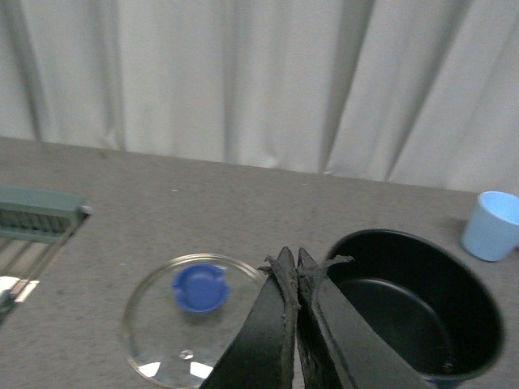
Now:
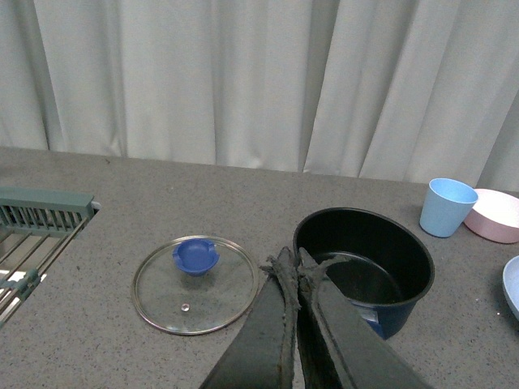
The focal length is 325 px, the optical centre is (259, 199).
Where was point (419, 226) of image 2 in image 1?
[460, 245]
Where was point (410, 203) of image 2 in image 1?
[449, 216]
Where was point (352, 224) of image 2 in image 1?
[390, 249]
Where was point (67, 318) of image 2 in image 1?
[41, 362]
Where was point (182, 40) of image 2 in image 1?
[189, 17]
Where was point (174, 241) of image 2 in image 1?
[176, 262]
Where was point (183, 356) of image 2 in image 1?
out of view
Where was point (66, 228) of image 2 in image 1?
[53, 232]
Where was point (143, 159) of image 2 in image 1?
[143, 154]
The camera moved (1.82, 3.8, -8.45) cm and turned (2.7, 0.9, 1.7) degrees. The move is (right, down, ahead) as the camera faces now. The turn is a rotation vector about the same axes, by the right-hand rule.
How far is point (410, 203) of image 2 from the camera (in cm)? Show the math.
In image 1: (449, 216)
Lens distortion: small
Corrected for the turn = (449, 216) rotated by (-2.7, -0.9, -1.7) degrees = (443, 226)
Disparity in x = 443 − 410 = 33 px
Pixels from centre = 443 − 259 = 184 px
Depth = (focal length × move right − pixels from centre × move ahead) / disparity = (325 × 1.82 − 184 × (-8.45)) / 33 = (591.5 − (-1554.8)) / 33 = 2146.3 / 33 = 65.0 cm
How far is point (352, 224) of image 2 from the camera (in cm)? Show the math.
In image 1: (390, 249)
Lens distortion: small
Corrected for the turn = (390, 249) rotated by (-2.7, -0.9, -1.7) degrees = (387, 261)
Disparity in y = 261 − 224 = 37 px
Pixels from centre = 261 − 199 = 62 px
Depth = (focal length × move down − pixels from centre × move ahead) / disparity = (325 × 3.8 − 62 × (-8.45)) / 37 = (1235 − (-523.9)) / 37 = 1758.9 / 37 = 47.5 cm
